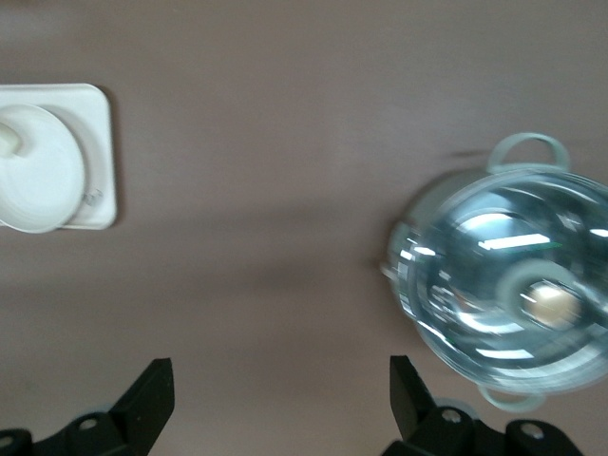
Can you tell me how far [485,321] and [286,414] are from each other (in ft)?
1.14

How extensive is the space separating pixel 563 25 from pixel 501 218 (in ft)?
0.81

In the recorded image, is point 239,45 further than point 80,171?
No

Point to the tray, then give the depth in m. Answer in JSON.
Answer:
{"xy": [100, 153], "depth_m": 0.558}

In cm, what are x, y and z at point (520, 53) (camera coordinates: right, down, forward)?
(26.8, -22.0, 45.6)

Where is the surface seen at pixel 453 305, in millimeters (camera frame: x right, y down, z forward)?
(172, 89, 429)

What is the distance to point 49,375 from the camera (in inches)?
25.33

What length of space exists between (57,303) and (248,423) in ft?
1.25

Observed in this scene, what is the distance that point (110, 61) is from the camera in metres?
0.54

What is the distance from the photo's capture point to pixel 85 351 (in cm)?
62.8

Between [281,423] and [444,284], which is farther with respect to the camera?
[281,423]

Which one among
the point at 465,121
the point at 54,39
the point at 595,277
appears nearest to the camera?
the point at 595,277

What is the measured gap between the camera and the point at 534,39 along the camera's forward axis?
45.1 centimetres

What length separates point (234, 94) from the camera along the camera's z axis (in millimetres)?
518

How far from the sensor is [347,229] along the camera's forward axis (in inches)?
20.72

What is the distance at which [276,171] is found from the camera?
0.53m

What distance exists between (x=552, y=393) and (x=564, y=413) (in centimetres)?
3.4

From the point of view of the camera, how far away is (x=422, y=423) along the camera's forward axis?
0.343 ft
